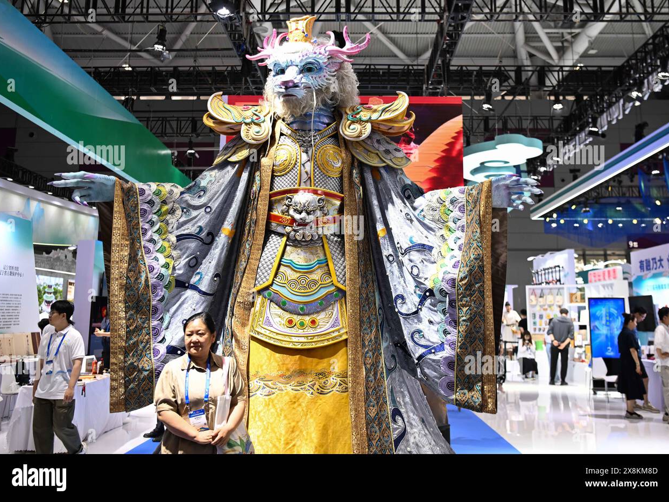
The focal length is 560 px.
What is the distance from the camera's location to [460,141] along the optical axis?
22.5 feet

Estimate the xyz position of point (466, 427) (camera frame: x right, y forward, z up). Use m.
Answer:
(1.64, 6.87, -2.18)

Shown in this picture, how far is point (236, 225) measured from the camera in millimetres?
3116

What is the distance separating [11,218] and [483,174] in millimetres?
9001

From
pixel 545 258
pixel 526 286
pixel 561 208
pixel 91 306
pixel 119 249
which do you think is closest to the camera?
pixel 119 249

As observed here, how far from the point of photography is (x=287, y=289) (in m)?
2.85

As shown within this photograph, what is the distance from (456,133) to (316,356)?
15.9ft

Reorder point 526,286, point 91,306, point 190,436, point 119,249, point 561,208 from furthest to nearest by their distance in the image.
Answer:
1. point 561,208
2. point 526,286
3. point 91,306
4. point 119,249
5. point 190,436

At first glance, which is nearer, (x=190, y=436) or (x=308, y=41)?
(x=190, y=436)

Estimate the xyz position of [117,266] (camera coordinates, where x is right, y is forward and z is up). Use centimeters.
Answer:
(-110, 282, -8)

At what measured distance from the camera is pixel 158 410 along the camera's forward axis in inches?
85.4

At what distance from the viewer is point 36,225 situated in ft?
39.9

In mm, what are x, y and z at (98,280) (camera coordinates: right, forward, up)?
(-5452, 12815, -689)

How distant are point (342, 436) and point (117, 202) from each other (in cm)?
165

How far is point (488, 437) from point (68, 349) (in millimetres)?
4501

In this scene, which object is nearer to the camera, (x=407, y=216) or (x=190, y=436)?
(x=190, y=436)

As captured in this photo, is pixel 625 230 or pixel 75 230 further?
pixel 625 230

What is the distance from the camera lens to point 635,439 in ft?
20.9

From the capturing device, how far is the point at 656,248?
11418 millimetres

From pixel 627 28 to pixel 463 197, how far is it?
1350 cm

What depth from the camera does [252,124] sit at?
3.17 metres

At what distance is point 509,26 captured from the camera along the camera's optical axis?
44.7 ft

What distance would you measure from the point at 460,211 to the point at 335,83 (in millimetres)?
1013
